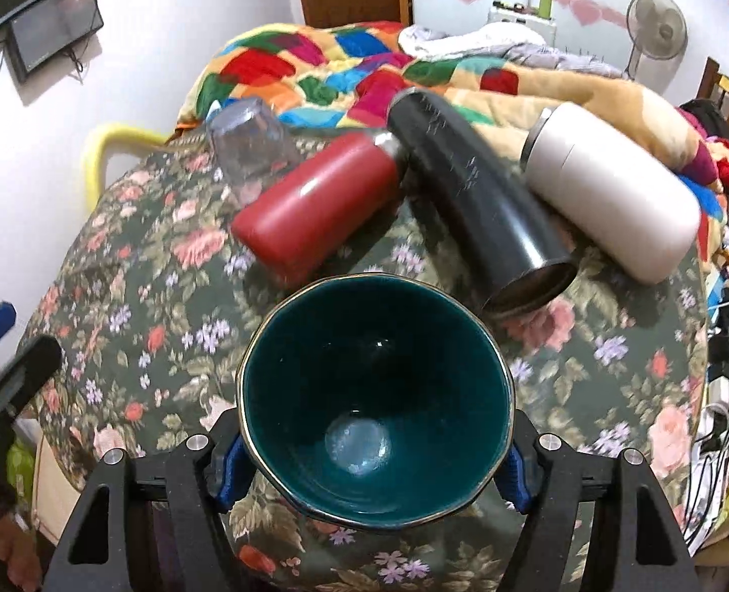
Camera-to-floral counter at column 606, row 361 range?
14.9 centimeters.

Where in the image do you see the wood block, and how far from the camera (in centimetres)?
Not in view.

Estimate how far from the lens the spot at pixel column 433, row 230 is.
21.1 centimeters.

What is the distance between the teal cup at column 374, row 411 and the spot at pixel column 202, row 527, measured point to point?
8.7 centimeters.

